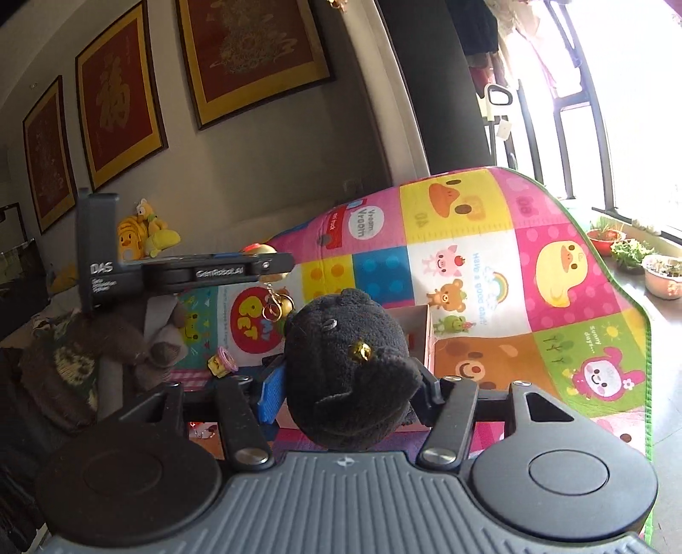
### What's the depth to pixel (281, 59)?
112.9 centimetres

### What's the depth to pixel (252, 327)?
60.1 centimetres

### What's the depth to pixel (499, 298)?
50.6 centimetres

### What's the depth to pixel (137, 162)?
138.1 centimetres

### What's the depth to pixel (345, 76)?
114.5 centimetres

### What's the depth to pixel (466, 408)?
7.3 centimetres

